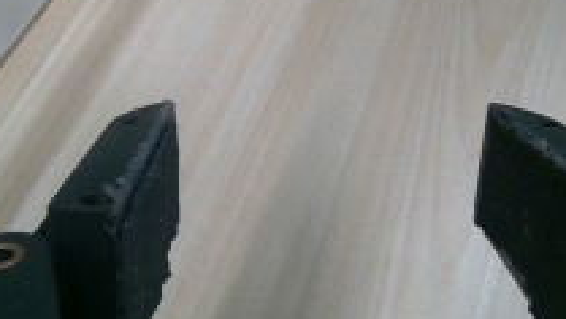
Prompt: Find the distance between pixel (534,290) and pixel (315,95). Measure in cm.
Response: 11.7

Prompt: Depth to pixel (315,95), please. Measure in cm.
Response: 19.5

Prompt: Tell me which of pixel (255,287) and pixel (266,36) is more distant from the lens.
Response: pixel (266,36)

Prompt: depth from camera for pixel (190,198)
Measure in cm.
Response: 17.5

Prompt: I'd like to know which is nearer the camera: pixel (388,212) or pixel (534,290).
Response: pixel (534,290)

